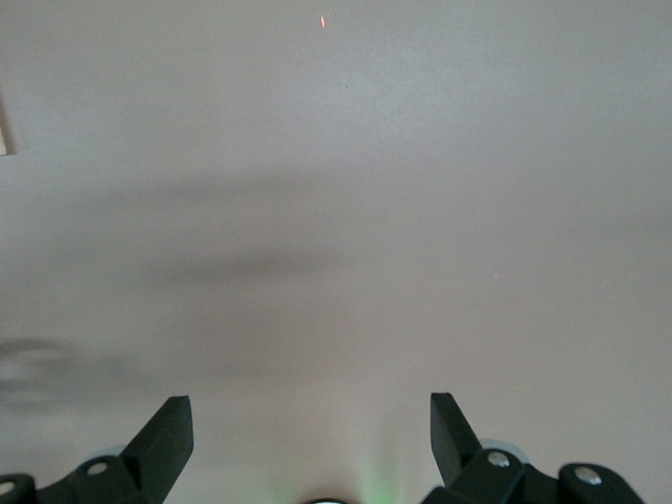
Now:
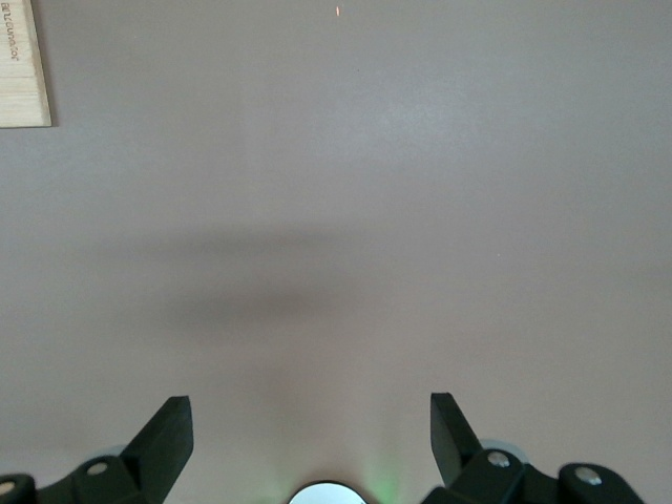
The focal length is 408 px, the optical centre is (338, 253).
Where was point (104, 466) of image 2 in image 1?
on the gripper
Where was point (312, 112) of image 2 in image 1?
[300, 132]
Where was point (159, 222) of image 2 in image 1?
[138, 250]
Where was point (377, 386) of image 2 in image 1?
[373, 407]
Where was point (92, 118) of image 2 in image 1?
[57, 140]
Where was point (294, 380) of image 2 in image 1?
[289, 404]
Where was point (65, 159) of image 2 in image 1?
[30, 185]
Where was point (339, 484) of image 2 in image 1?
[337, 502]
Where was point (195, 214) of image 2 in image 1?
[178, 241]
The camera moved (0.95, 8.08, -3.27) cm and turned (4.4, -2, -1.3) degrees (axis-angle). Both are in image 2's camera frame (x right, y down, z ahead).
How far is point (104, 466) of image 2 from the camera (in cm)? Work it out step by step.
In image 1: it moves with the camera, so can't triangulate
Depth by eye: about 10.4 cm
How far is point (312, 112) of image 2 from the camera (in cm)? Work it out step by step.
In image 1: (300, 132)
Lens distortion: small
With the camera's turn undone = (300, 132) rotated by (-4.4, 2, 1.3) degrees = (317, 165)
Disparity in y = 165 - 112 = 53 px
Pixels from centre = 165 - 253 = -88 px
Depth = (focal length * move down - pixels from centre * move ahead) / disparity = (408 * 8.08 - (-88) * (-3.27)) / 53 = (3296.64 - 287.76) / 53 = 3008.88 / 53 = 56.8 cm
